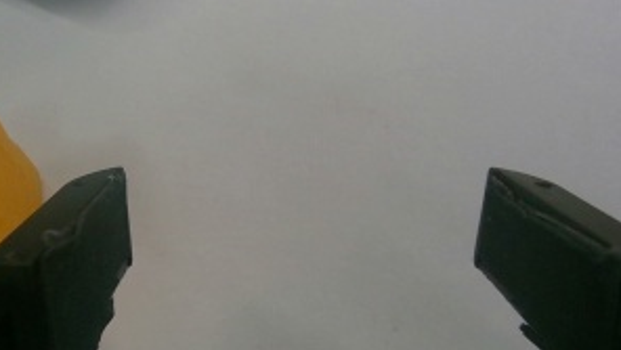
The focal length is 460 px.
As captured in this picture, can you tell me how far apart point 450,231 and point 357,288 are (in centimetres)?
4.8

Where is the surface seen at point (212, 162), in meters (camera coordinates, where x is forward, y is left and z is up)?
(0.210, 0.046, 0.006)

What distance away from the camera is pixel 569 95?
24.0 centimetres

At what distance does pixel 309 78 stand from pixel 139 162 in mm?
96

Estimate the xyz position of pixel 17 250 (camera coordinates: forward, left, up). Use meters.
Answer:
(0.063, 0.043, -0.011)

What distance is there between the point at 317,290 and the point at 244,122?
0.290 ft

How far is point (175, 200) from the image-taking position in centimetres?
19.9

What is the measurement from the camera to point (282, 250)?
19.1cm

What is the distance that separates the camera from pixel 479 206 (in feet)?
0.68

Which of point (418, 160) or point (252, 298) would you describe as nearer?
point (252, 298)

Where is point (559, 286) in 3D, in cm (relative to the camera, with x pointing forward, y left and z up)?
(7.8, -4.0, -1.8)

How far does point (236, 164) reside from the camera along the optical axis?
8.25 inches

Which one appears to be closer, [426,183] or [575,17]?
[426,183]

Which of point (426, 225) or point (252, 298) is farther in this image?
point (426, 225)

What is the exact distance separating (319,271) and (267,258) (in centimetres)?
2.2

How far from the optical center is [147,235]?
18.9 centimetres

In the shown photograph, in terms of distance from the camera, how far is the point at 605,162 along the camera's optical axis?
0.727 feet

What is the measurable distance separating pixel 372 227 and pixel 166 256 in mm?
88

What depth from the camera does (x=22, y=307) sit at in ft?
0.20

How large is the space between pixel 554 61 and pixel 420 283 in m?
0.15

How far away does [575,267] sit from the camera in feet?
0.24

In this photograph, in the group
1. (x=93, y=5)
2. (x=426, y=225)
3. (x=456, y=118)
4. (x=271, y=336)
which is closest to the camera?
(x=271, y=336)

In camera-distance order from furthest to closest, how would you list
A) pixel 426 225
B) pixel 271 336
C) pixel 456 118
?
1. pixel 456 118
2. pixel 426 225
3. pixel 271 336
